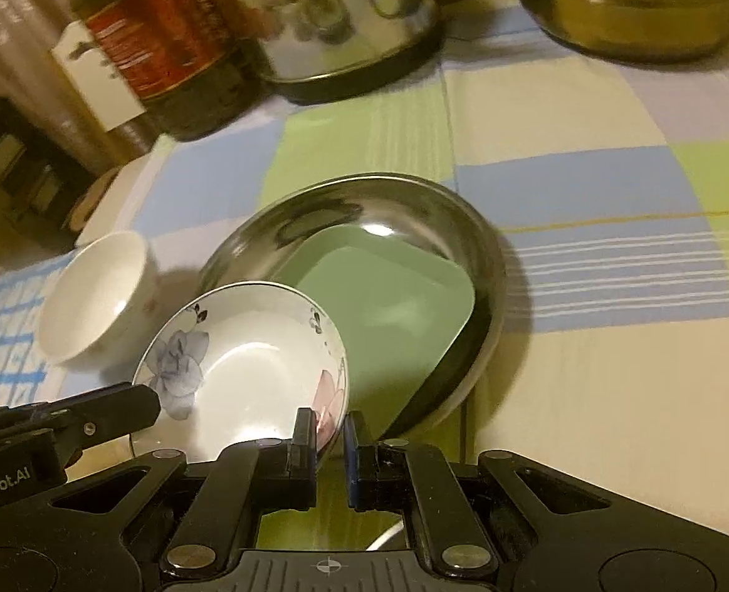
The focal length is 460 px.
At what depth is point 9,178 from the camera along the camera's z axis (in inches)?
64.43

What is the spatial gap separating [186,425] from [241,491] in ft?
0.412

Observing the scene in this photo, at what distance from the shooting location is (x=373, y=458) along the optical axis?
0.098 meters

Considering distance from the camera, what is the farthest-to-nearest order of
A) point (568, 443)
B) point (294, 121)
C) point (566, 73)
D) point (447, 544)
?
point (294, 121)
point (566, 73)
point (568, 443)
point (447, 544)

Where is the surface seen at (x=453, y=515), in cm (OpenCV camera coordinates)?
(1.5, 3.5, 6.8)

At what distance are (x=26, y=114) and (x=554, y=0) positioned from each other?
7.472ft

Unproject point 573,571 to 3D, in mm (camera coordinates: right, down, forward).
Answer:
(29, 37, 51)

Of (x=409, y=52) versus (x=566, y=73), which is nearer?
(x=566, y=73)

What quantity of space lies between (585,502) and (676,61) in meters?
0.433

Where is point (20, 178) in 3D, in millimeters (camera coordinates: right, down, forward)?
(-1581, -568, 1702)

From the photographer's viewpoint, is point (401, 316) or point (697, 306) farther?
point (401, 316)

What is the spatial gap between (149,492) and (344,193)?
284 mm

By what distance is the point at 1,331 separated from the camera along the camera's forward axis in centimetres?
107.1

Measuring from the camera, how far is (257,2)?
16.00 inches

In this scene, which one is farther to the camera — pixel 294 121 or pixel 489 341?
pixel 294 121

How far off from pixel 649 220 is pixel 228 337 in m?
0.258

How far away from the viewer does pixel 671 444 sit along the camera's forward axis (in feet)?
0.605

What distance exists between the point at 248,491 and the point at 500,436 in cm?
17.8

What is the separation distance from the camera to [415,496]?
7.4 cm

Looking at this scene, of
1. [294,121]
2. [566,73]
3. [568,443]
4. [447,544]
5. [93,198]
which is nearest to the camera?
[447,544]

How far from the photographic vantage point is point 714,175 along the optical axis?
0.254 metres

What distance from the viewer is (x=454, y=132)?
37.2 cm

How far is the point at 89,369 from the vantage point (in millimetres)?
307
